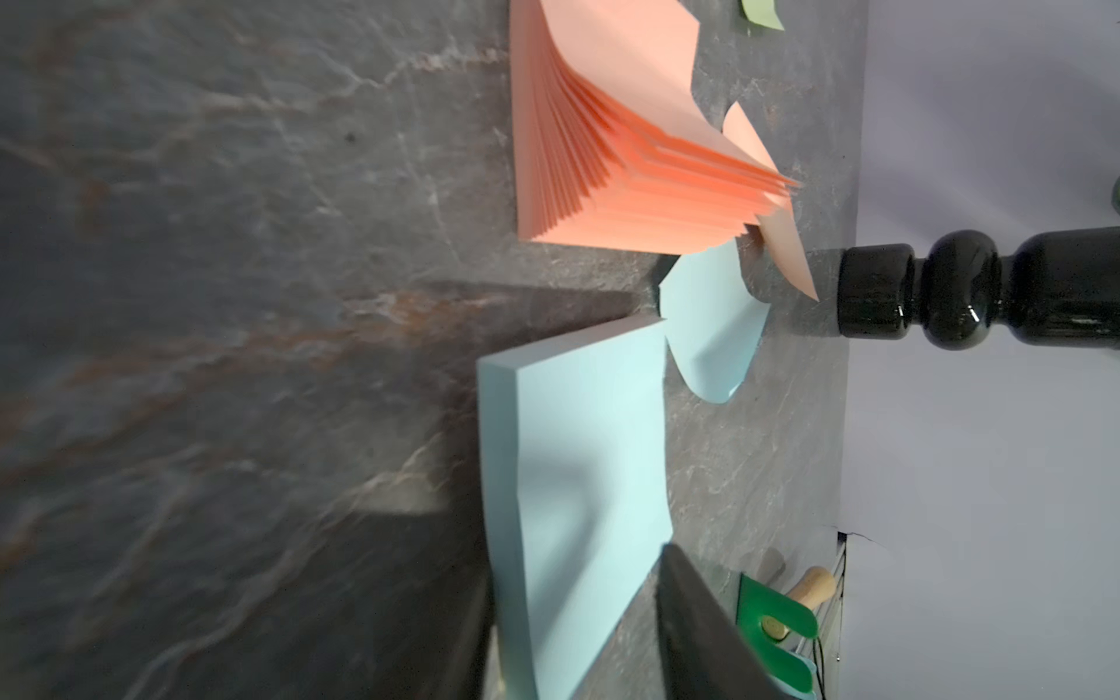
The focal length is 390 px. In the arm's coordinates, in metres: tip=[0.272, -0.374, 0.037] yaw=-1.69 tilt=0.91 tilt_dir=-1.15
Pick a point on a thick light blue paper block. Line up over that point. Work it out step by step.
Thick light blue paper block: pixel (577, 591)
Going straight down, the gripper lands at: (565, 567)
Error right in the picture ≈ 0.002 m
Error up in the picture ≈ -0.005 m
Picture right, in the arm's axes = (cos(yaw), sin(yaw)) = (cos(-1.69), sin(-1.69)) = (-0.119, -0.993)
Picture up, in the arm's axes = (-sin(yaw), cos(yaw)) = (0.993, -0.119)
Move = error right × picture right + error up × picture up = 0.002 × (-0.119, -0.993) + (-0.005) × (0.993, -0.119) = (-0.005, -0.001) m
Target = tip + move = (0.272, -0.374) + (-0.005, -0.001) = (0.267, -0.375) m
Length of the move = √((-0.005)² + (-0.001)²) = 0.005 m
Lined up already (within 0.02 m)? 0.005 < 0.02, so yes
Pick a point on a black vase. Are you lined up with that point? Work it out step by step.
Black vase: pixel (958, 278)
Going straight down, the gripper lands at: (565, 567)
Error right in the picture ≈ 0.406 m
Error up in the picture ≈ 0.090 m
Picture right, in the arm's axes = (cos(yaw), sin(yaw)) = (cos(-1.69), sin(-1.69)) = (-0.119, -0.993)
Picture up, in the arm's axes = (-sin(yaw), cos(yaw)) = (0.993, -0.119)
Move = error right × picture right + error up × picture up = 0.406 × (-0.119, -0.993) + 0.090 × (0.993, -0.119) = (0.041, -0.414) m
Target = tip + move = (0.272, -0.374) + (0.041, -0.414) = (0.313, -0.788) m
Length of the move = √(0.041² + (-0.414)²) = 0.416 m
Lined up (within 0.02 m)? 0.416 ≥ 0.02, so no
